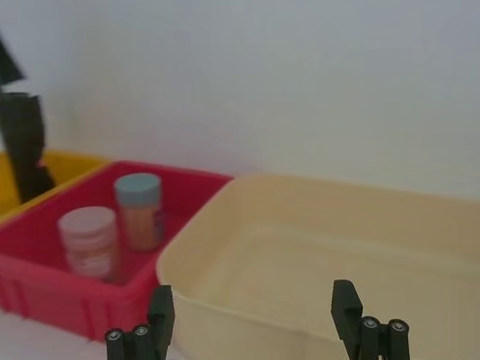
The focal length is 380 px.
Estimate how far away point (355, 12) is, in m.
0.376
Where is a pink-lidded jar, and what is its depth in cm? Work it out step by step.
Location: (86, 229)
Edge pixels: (64, 246), (117, 242)
Span in the image = √((117 - 64)² + (246 - 242)²) = 53 px
Physical span ≈ 4.6 cm
Distance from the camera = focal length × physical span / span in the image = 380 × 4.6 / 53 = 33.0 cm
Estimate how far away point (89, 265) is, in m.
0.349
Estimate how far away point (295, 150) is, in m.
0.458
